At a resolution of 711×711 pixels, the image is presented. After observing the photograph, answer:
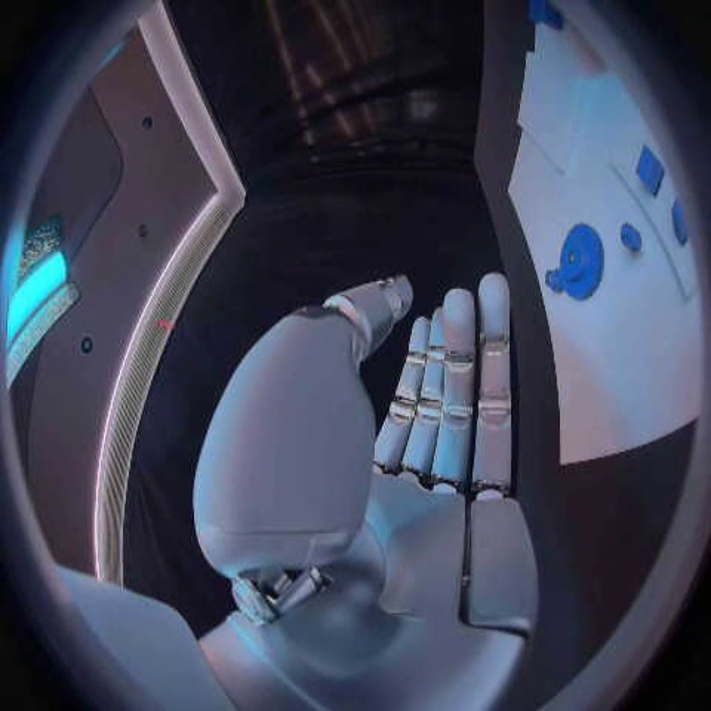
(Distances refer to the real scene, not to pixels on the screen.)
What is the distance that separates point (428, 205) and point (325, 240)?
0.534 meters

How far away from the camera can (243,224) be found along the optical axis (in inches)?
48.52

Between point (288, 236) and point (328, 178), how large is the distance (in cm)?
47.2

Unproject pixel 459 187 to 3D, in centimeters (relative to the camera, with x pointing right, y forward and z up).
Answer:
(54.5, 85.2, 72.5)

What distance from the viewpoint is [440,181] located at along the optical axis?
895mm

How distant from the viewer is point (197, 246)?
116.7cm

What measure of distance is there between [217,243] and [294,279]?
100.6cm

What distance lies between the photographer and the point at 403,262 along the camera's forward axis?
2.522 ft

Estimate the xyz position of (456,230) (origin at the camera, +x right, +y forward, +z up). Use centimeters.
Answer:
(43.9, 76.5, 44.9)

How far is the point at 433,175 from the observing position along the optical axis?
923 millimetres

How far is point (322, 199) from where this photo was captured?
3.478 ft

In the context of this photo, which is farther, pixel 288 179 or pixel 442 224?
pixel 288 179

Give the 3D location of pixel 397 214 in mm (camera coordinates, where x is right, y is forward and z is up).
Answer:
(192, 872, 552)

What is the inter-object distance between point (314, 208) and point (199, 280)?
0.942 metres

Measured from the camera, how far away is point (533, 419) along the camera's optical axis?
199 mm

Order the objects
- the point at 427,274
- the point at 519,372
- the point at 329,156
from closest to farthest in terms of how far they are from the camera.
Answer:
the point at 519,372
the point at 427,274
the point at 329,156

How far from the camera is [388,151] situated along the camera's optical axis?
3.031 ft

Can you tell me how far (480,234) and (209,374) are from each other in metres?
1.367

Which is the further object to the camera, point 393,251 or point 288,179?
point 288,179

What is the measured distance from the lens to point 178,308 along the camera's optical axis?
109.9cm

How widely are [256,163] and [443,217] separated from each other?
4.619 ft

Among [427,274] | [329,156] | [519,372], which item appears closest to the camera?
[519,372]
